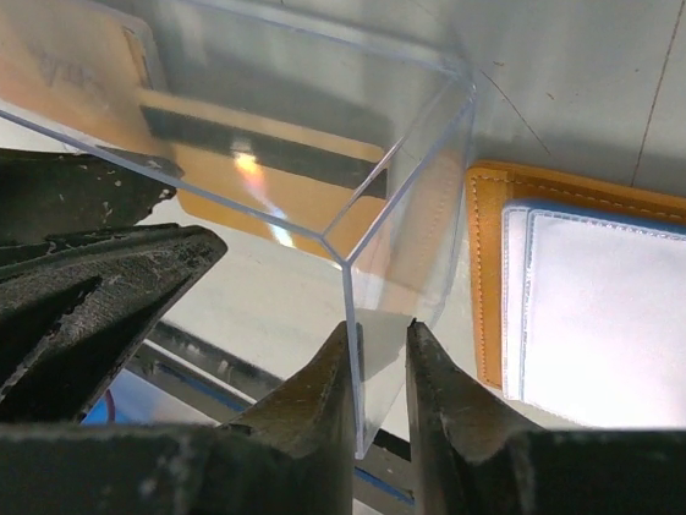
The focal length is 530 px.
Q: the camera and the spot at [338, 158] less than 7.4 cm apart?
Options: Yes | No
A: No
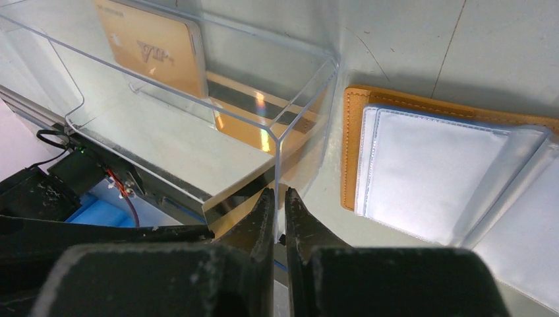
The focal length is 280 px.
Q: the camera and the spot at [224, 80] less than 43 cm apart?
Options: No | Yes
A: Yes
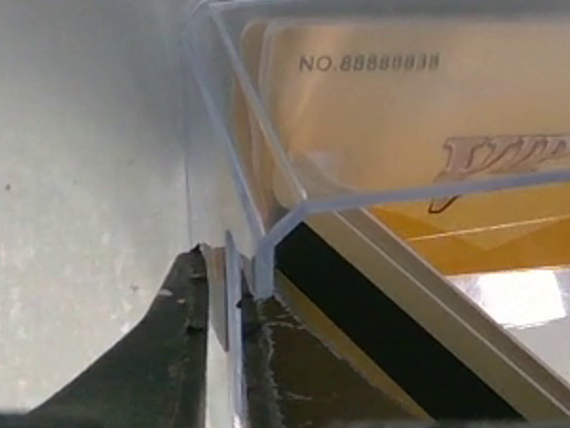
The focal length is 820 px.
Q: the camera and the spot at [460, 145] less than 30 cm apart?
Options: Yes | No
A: Yes
